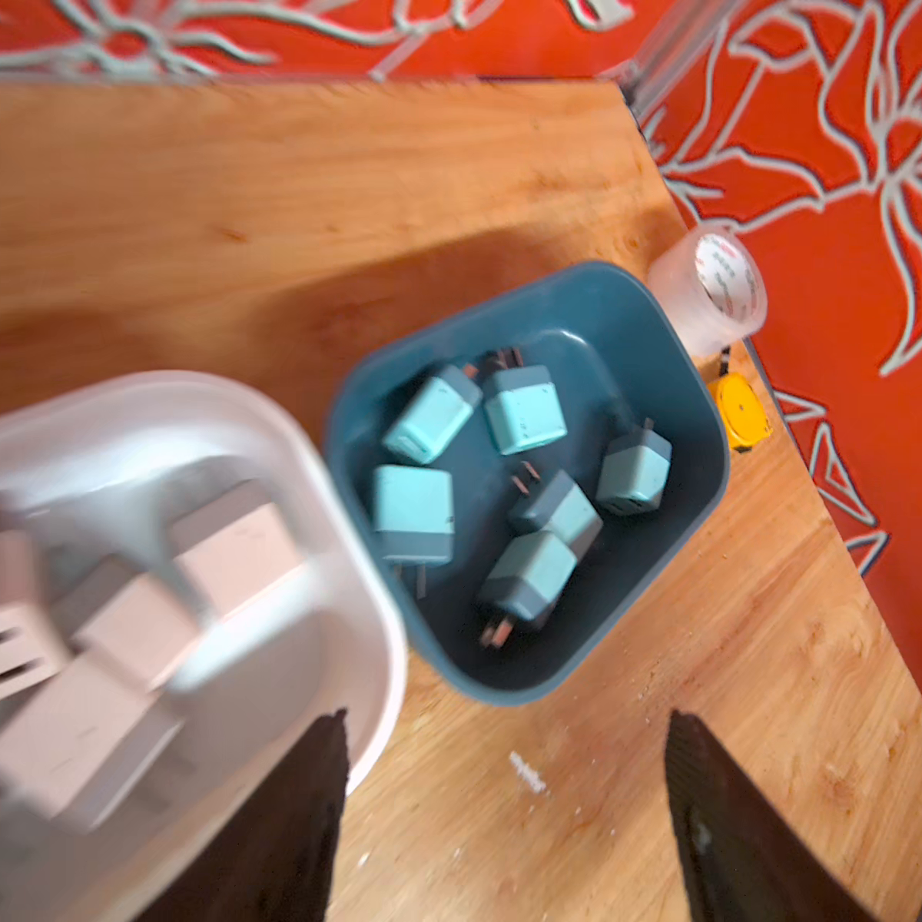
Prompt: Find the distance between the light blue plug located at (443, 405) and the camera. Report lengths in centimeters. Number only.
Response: 26.9

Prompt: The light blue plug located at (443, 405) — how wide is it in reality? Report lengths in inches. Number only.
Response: 1.1

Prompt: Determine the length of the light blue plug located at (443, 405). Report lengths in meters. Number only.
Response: 0.054

